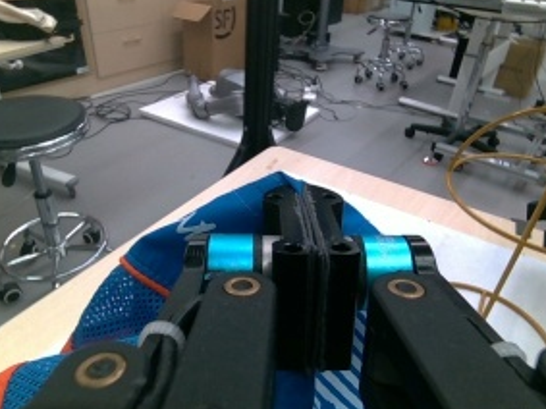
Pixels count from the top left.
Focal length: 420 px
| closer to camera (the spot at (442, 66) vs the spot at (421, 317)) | the spot at (421, 317) |
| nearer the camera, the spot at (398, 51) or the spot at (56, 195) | the spot at (56, 195) |
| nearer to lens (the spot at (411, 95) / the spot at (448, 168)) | the spot at (448, 168) |
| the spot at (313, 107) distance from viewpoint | 2.75 metres |
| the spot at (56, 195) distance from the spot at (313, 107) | 1.67 metres |
